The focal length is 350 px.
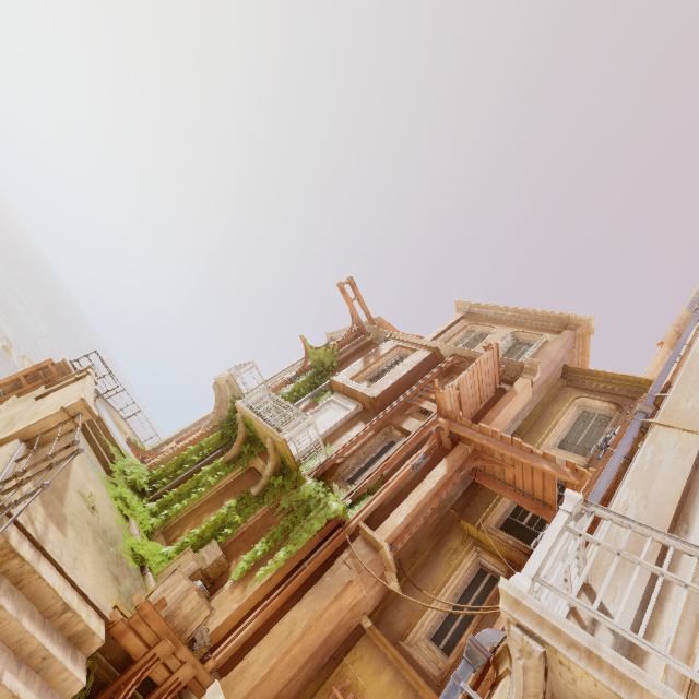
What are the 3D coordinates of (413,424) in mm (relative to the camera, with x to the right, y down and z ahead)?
(2268, 2656, 12406)

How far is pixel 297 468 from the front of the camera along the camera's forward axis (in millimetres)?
10938

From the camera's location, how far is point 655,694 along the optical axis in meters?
1.99

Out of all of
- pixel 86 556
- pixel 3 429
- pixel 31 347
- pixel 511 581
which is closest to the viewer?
pixel 511 581

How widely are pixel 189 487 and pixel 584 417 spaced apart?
575 inches

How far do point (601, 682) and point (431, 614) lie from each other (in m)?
8.15

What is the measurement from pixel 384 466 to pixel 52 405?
8.91m

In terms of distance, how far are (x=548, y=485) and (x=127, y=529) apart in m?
11.5

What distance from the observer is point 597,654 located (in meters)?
2.21

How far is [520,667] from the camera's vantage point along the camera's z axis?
96.1 inches

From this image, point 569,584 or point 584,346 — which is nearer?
point 569,584

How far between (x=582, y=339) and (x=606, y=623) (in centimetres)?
1488

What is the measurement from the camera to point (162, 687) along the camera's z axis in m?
5.90

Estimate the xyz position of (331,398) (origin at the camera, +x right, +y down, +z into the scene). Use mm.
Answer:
(-759, 2047, 14719)

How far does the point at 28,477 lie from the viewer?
16.4 feet

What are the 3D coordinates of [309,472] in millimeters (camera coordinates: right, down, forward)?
(-1282, 3952, 11242)

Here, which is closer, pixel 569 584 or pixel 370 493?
pixel 569 584

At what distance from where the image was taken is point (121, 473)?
11.9m

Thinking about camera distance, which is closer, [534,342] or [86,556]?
[86,556]

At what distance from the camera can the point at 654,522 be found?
3.97 metres

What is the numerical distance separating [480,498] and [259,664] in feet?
24.3

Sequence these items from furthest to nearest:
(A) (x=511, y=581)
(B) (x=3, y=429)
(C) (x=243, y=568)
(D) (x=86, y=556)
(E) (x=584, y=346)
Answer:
1. (E) (x=584, y=346)
2. (C) (x=243, y=568)
3. (B) (x=3, y=429)
4. (D) (x=86, y=556)
5. (A) (x=511, y=581)

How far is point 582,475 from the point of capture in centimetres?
815
